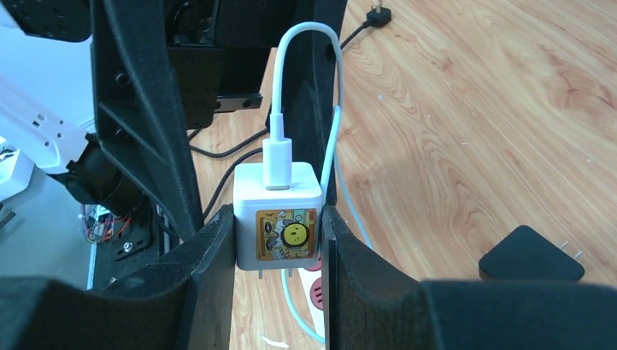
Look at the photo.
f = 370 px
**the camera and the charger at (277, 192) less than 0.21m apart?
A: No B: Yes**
B

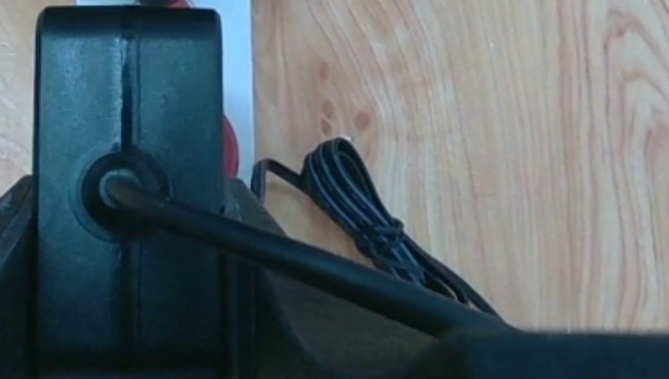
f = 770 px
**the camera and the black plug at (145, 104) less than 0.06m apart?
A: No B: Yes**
A

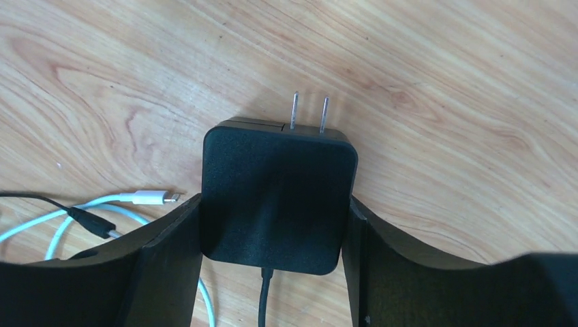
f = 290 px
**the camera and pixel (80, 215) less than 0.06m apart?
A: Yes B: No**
B

